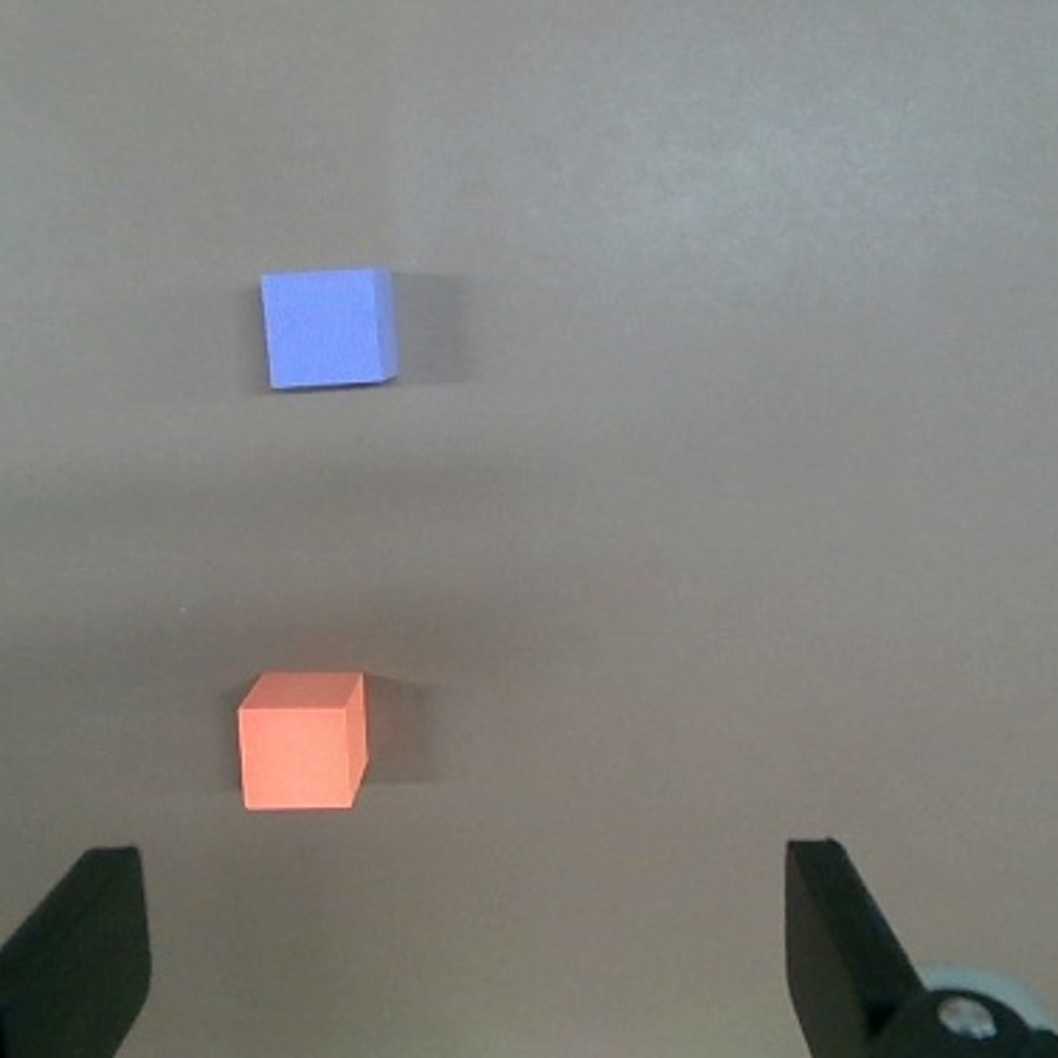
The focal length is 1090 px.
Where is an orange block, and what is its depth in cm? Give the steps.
Pixel: (302, 727)
Endpoints: (303, 673), (303, 808)
Size in the image = 808 - 673 = 135 px
Physical size: about 7.7 cm
Distance = focal length * physical size / size in the image = 1090 * 7.7 / 135 = 62.2 cm
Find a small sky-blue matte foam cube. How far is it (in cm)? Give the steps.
Pixel: (327, 319)
Endpoints: (264, 332), (391, 324)
Size in the image = sqrt((391 - 264)^2 + (332 - 324)^2) = 127 px
Physical size: about 6.6 cm
Distance = focal length * physical size / size in the image = 1090 * 6.6 / 127 = 56.6 cm
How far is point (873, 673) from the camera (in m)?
0.654
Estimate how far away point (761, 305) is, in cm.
62.0
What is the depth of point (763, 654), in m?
0.654
